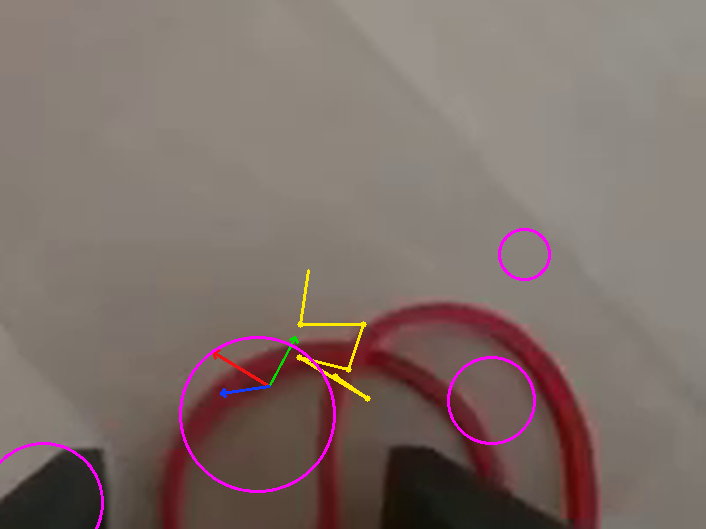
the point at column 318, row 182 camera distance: 119 mm
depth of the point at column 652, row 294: 121 mm
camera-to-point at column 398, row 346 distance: 118 mm
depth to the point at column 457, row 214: 120 mm
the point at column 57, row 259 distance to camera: 115 mm
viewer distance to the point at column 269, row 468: 115 mm
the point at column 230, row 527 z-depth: 114 mm
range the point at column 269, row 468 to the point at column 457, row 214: 32 mm
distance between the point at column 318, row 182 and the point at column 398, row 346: 19 mm
